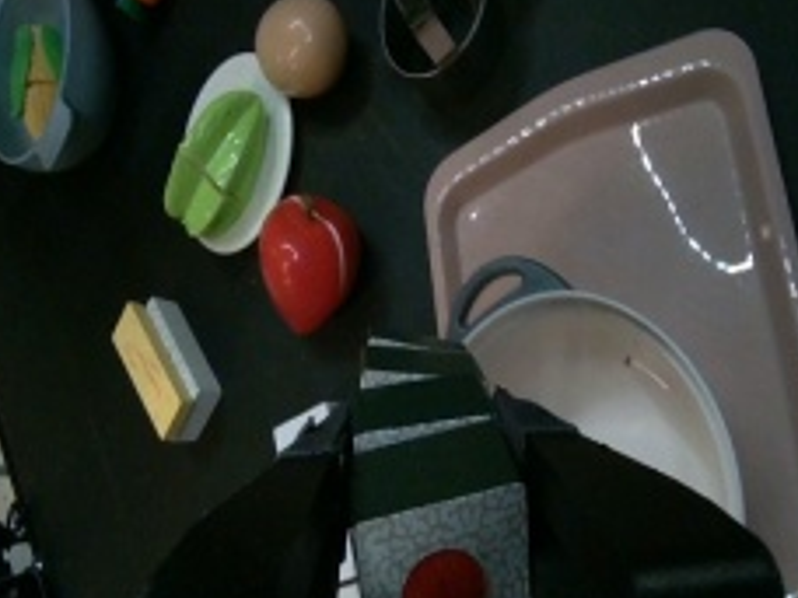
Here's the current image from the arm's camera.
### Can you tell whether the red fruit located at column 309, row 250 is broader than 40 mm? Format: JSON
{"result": true}

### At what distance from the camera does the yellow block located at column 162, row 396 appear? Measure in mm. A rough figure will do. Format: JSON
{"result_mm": 357}

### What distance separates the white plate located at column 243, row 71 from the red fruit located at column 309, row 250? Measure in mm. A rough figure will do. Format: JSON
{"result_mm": 142}

